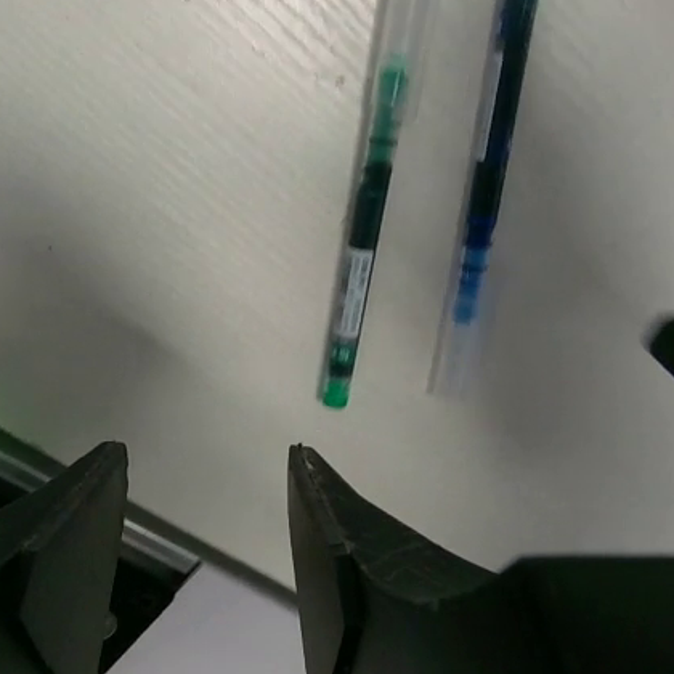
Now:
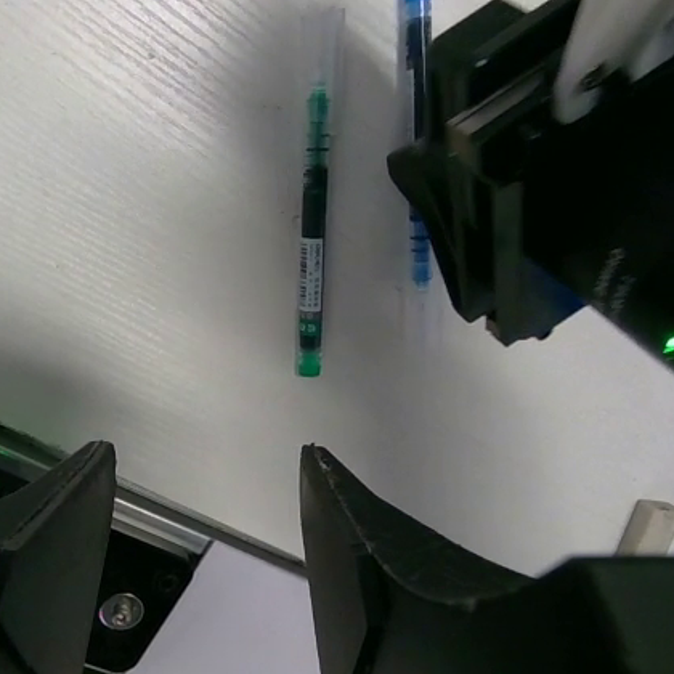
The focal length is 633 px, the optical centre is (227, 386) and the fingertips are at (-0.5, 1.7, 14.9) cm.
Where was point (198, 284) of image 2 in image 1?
[217, 285]
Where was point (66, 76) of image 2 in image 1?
[81, 12]
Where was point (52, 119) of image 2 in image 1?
[58, 66]
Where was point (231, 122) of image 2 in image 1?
[283, 92]
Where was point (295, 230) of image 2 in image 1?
[342, 236]
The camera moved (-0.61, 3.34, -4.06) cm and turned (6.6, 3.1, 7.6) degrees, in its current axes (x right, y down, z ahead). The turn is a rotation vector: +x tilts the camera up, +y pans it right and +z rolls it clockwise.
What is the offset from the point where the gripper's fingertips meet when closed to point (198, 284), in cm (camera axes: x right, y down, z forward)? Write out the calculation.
Same point in image 1: (217, 285)
Lens distortion: small
With the camera's turn undone = (217, 285) rotated by (-6.6, -3.1, -7.6) degrees = (175, 363)
Parallax in y = 363 − 284 = 79 px
Pixels from centre = 363 − 386 = -23 px
Depth = (focal length × move down − pixels from centre × move ahead) / parallax = (633 × 3.34 − (-23) × (-4.06)) / 79 = (2114.22 − 93.38) / 79 = 2020.84 / 79 = 25.6 cm
Right of the camera = (x − centre x) × depth / focal length = (198 − 227) × 25.6 / 633 = -1.2 cm
Down from the camera = (y − centre y) × depth / focal length = (284 − 386) × 25.6 / 633 = -4.1 cm
From the fingertips = (right, down, depth) − fingertips = (-1.2, -4.1, 25.6) − (-0.5, 1.7, 14.9) = (-0.7, -5.8, 10.7) cm
Is that point where the fingertips would close? no
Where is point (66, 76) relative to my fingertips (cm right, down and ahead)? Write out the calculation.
Same point in image 1: (81, 12)
Lens distortion: small
With the camera's turn undone = (81, 12) rotated by (-6.6, -3.1, -7.6) degrees = (12, 123)
Parallax in x = 12 − 66 = -54 px
Pixels from centre = 12 − 227 = -215 px
Depth = (focal length × move right − pixels from centre × move ahead) / parallax = (633 × (-0.61) − (-215) × (-4.06)) / (-54) = (-386.13 − 872.9) / (-54) = -1259.03 / (-54) = 23.3 cm
Right of the camera ≈ -6.0 cm
Down from the camera ≈ -11.6 cm
From the fingertips = (right, down, depth) − fingertips = (-6.0, -11.6, 23.3) − (-0.5, 1.7, 14.9) = (-5.5, -13.3, 8.4) cm
Is that point where the fingertips would close? no
